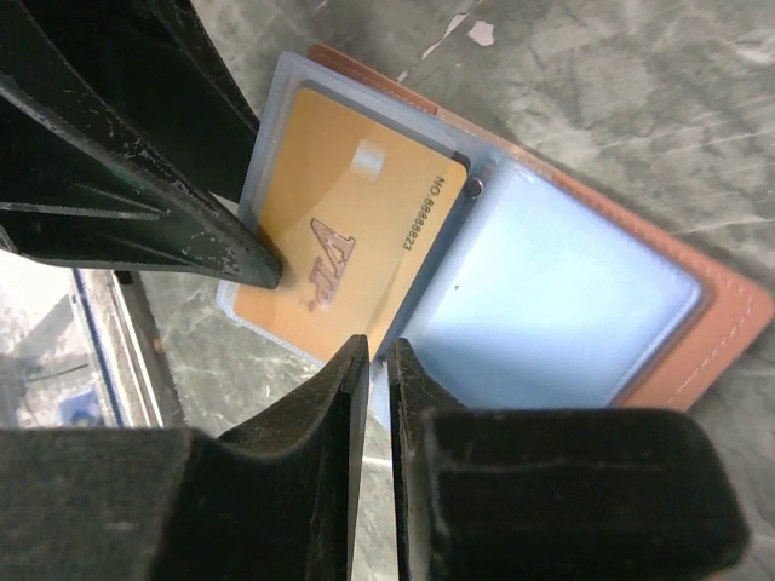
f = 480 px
(1) With respect to the image's vertical axis, is the gold card displaced down or up from the card holder at (735,309)?
A. up
B. down
Solution: A
(2) Could you check if the card holder at (735,309) is to the left or right of the gold card in this image?
A. left
B. right
Solution: B
